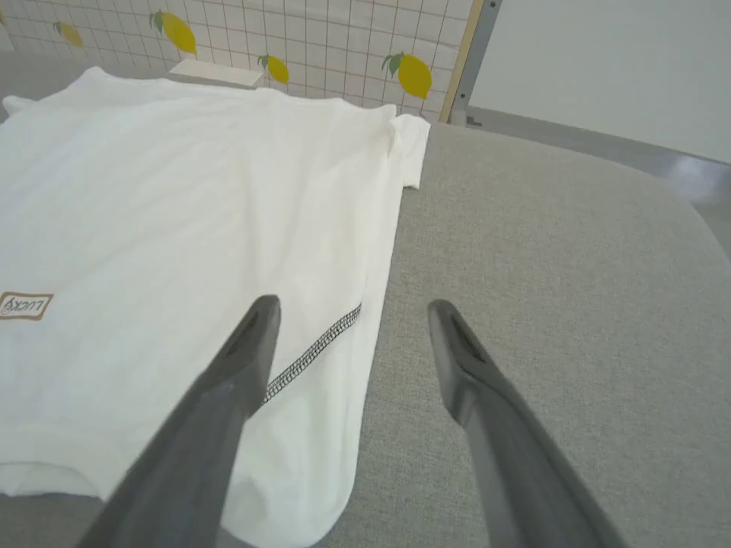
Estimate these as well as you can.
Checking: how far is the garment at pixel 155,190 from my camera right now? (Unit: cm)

30.7 cm

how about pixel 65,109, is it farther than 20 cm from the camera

yep

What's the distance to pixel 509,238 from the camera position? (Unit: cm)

33.0 cm

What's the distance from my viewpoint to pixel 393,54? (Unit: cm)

85.1 cm

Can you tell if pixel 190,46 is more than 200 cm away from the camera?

nope

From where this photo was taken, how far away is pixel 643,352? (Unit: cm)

28.6 cm

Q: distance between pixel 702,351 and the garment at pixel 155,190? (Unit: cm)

45.8 cm

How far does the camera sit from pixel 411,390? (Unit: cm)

23.7 cm

